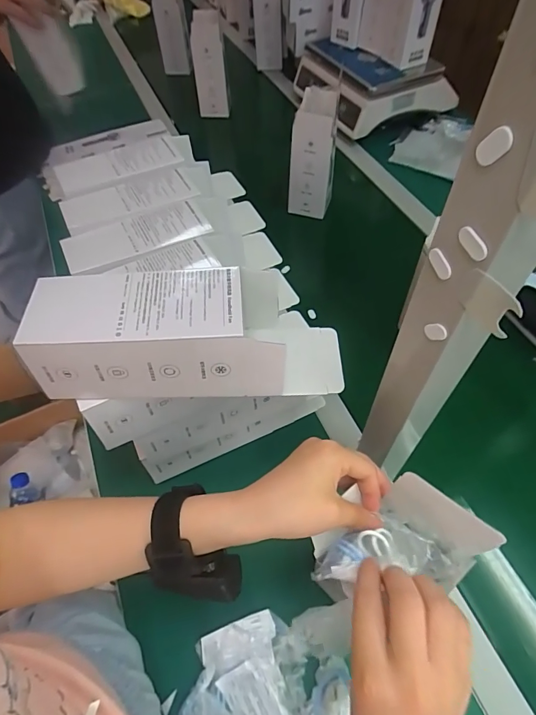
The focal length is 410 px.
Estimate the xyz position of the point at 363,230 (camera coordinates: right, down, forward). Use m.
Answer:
(0.270, -0.357, 1.163)

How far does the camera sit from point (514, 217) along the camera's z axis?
172mm

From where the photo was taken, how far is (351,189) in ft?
3.367

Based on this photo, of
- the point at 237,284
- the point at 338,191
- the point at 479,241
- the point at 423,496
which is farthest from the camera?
the point at 338,191

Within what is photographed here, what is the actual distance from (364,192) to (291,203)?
325mm

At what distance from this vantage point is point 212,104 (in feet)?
3.363

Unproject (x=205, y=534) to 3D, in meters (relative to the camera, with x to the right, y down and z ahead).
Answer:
(-0.044, 0.125, 0.291)

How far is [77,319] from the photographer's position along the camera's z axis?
0.303m

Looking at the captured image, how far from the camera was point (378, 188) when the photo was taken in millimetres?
1021

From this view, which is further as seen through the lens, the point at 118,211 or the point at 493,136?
the point at 118,211

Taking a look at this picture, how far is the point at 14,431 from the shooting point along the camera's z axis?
1108mm

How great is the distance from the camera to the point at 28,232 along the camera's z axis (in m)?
0.897

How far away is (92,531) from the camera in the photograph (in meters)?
0.298

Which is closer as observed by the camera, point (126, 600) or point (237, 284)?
point (237, 284)

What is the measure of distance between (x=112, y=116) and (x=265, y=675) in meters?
1.152

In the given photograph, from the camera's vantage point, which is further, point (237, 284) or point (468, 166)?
point (237, 284)

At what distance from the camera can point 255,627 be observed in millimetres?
421

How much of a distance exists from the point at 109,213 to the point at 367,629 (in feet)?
1.591

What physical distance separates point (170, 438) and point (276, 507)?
18.2 centimetres

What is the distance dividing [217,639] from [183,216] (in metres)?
0.459

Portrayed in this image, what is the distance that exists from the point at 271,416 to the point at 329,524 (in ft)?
0.756

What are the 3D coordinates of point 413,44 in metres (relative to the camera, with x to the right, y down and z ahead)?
(0.311, -0.667, 0.881)

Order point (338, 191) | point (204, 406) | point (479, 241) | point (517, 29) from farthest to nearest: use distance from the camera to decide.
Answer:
point (338, 191) → point (204, 406) → point (479, 241) → point (517, 29)
